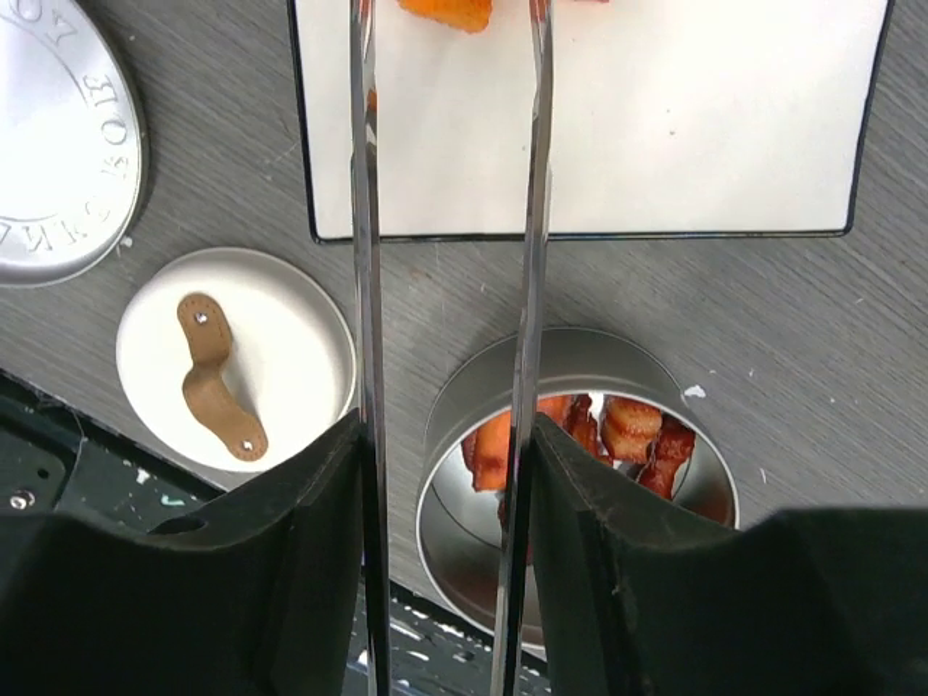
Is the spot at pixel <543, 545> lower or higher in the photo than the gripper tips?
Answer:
In the photo, the spot at pixel <543, 545> appears lower than the gripper tips.
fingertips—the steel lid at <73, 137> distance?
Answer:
About 21.5 cm straight-line.
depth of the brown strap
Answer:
Its depth is about 24.2 cm.
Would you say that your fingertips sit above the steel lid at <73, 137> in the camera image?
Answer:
No.
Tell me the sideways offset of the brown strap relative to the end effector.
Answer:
About 10.1 cm left.
